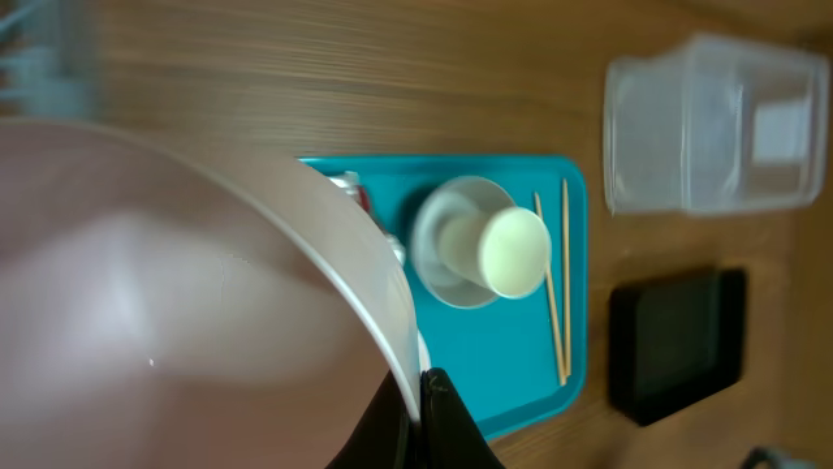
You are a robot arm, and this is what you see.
**Question:** Check the length of the small white cup.
**Answer:** 0.100 m.

